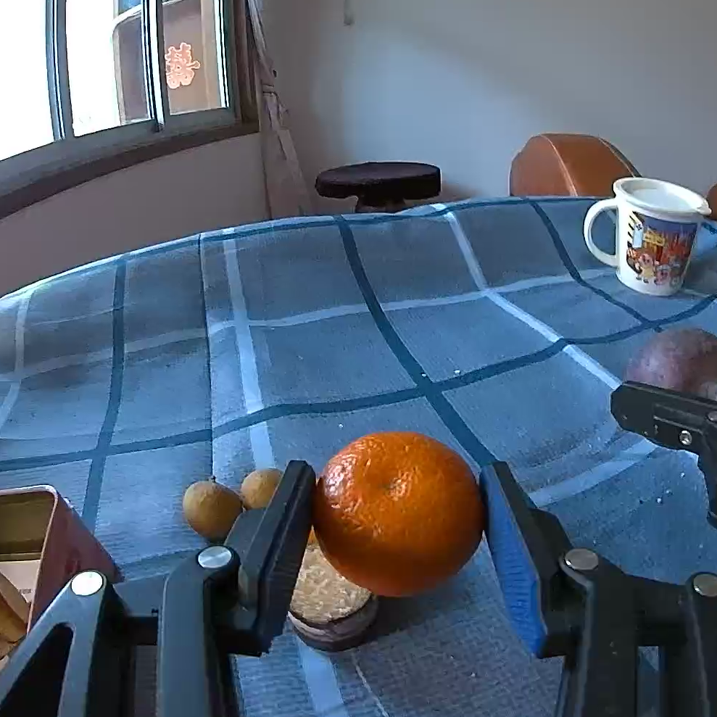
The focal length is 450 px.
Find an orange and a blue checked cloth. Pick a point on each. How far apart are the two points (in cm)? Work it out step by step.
Orange: pixel (399, 513), depth ≈ 9.9 cm
Blue checked cloth: pixel (117, 382), depth ≈ 27.3 cm
Difference in the image plane ≈ 19.8 cm
Depth difference = 27.3 − 9.9 = 17.4 cm
Total distance = √(difference in the image plane² + depth difference²) = √(19.8² + 17.4²) = 26.4 cm
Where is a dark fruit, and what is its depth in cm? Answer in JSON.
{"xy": [681, 359], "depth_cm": 13.5}
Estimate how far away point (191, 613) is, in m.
0.06
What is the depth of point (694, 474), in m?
0.18
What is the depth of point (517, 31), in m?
1.81
